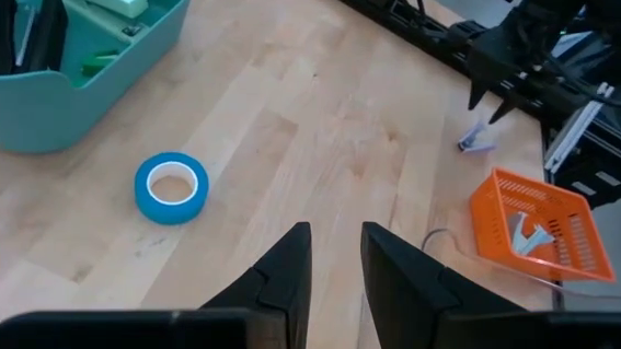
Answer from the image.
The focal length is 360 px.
How far does the hand have to reach forward to get level with the blue tape roll located at <171, 163>?
=> 8.1 inches
I need to center on the blue tape roll located at <171, 163>. Shift left or right?
=> Left
